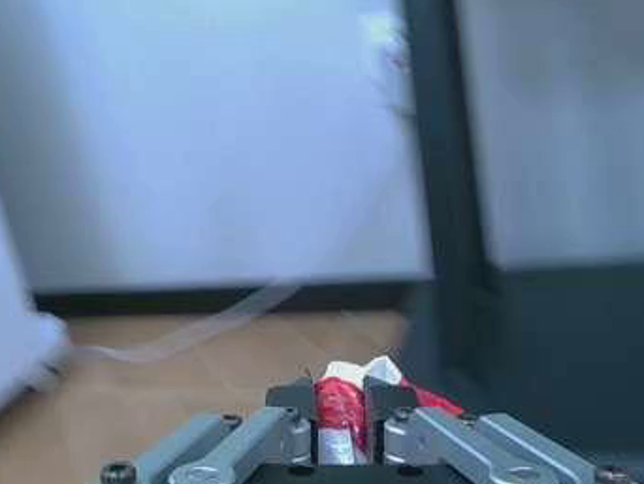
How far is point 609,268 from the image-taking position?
94.4 centimetres

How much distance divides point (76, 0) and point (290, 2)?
1.147ft

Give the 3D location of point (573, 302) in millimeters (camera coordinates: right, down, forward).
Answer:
(295, 71, 878)

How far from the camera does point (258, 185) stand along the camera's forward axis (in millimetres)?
1127

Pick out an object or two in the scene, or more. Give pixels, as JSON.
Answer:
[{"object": "scrap", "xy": [349, 398]}]

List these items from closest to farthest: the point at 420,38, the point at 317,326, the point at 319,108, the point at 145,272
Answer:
the point at 420,38
the point at 319,108
the point at 317,326
the point at 145,272

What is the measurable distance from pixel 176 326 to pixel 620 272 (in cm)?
69.7

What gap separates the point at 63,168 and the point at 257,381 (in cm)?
51.5

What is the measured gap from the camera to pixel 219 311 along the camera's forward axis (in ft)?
4.040

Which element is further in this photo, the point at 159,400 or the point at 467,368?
the point at 159,400

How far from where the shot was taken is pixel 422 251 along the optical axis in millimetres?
1077

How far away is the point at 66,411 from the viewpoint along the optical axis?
1.032 m

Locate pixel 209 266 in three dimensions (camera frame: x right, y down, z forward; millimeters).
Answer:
(-185, 40, 1214)

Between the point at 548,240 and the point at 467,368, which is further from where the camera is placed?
the point at 548,240

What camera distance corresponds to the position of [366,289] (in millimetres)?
1131

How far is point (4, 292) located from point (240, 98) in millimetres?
428

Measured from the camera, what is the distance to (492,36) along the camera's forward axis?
0.939 metres

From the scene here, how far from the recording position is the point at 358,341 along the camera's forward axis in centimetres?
107.3
